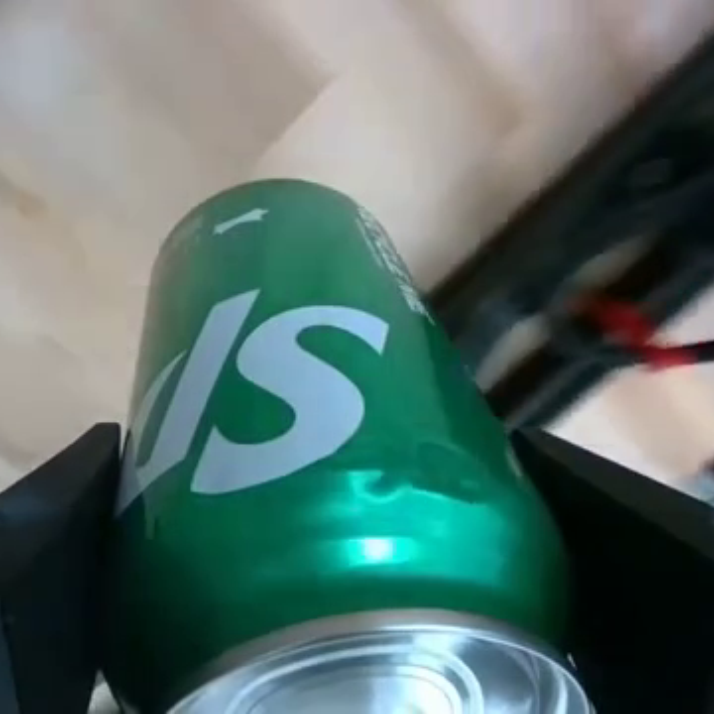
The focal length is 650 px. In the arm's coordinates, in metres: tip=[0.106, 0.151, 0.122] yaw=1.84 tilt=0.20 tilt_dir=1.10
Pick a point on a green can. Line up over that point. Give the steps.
Green can: pixel (306, 457)
Where the gripper would land: (344, 460)
Gap right in the picture ≈ -0.012 m
Gap up in the picture ≈ 0.023 m
Picture right, in the arm's axes = (cos(yaw), sin(yaw)) = (cos(1.84), sin(1.84)) = (-0.266, 0.964)
Picture up, in the arm's axes = (-sin(yaw), cos(yaw)) = (-0.964, -0.266)
Move = gap right * picture right + gap up * picture up = -0.012 * (-0.266, 0.964) + 0.023 * (-0.964, -0.266) = (-0.019, -0.018) m
Target = tip + move = (0.106, 0.151) + (-0.019, -0.018) = (0.087, 0.133) m
Distance to move = sqrt((-0.019)^2 + (-0.018)^2) = 0.026 m
Lined up before moving (within 0.02 m)? 0.026 >= 0.02, so no
